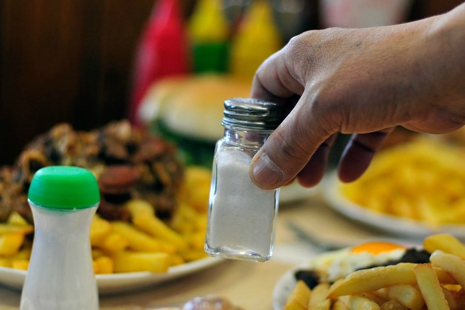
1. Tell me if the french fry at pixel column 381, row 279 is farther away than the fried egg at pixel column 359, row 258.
no
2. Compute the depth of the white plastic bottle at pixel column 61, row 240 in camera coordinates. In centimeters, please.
about 50.3 cm
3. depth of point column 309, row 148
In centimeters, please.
about 48.2 cm
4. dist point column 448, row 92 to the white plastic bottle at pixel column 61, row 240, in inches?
about 9.4 in
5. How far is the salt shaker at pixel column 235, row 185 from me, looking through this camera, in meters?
about 0.511 m
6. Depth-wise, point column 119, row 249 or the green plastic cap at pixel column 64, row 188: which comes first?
the green plastic cap at pixel column 64, row 188
